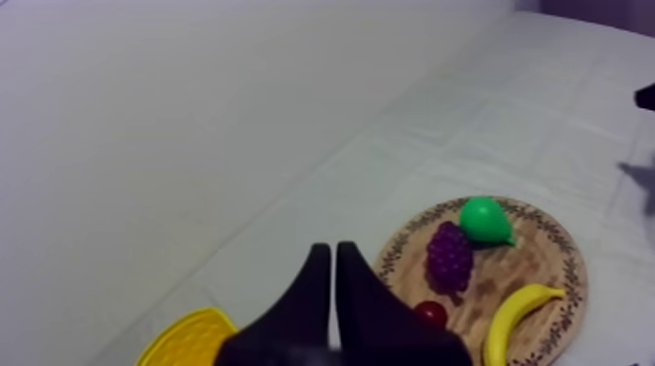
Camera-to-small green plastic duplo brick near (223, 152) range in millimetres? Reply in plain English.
I can't tell, because I don't see any small green plastic duplo brick.
Kindly provide the distance between point (422, 36) and point (588, 129). I need it in millimetres. Reply in plain English.
Point (422, 36) and point (588, 129) sit about 486 mm from each other.
Give an estimate of the distance between point (11, 273) and point (209, 281). I need it in millimetres. Reply in plain English.
The real-world distance between point (11, 273) and point (209, 281) is approximately 399 mm.
Distance of point (22, 165) relative to the plain pale wall near (146, 117) in millimetres? Reply in plain English.
The plain pale wall near (146, 117) and point (22, 165) sit about 238 mm from each other.
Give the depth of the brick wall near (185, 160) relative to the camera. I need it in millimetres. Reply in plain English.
I don't see a brick wall.
